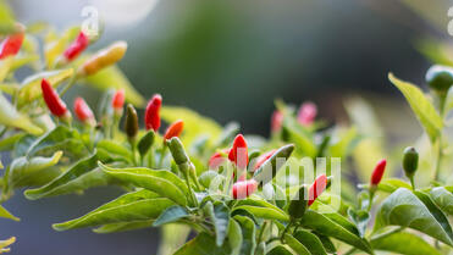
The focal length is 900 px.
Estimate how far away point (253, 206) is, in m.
0.413
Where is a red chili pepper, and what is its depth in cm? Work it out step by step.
Pixel: (54, 100)
Opposite edges: (42, 79), (64, 116)
Size in pixels = √((64 - 42)² + (116 - 79)²) = 43 px
Physical size ≈ 2.2 cm
Depth = focal length × physical size / size in pixels = 900 × 2.2 / 43 = 46.0 cm
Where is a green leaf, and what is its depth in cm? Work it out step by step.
Pixel: (121, 211)
Opposite edges: (54, 227), (170, 200)
Size in pixels = √((170 - 54)² + (227 - 200)²) = 119 px
Physical size ≈ 5.5 cm
Depth = focal length × physical size / size in pixels = 900 × 5.5 / 119 = 41.6 cm
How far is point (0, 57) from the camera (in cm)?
48.4
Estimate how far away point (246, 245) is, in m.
0.400
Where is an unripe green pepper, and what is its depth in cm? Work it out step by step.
Pixel: (131, 122)
Opposite edges: (131, 105), (132, 139)
Size in pixels = √((132 - 131)² + (139 - 105)²) = 34 px
Physical size ≈ 1.8 cm
Depth = focal length × physical size / size in pixels = 900 × 1.8 / 34 = 47.6 cm
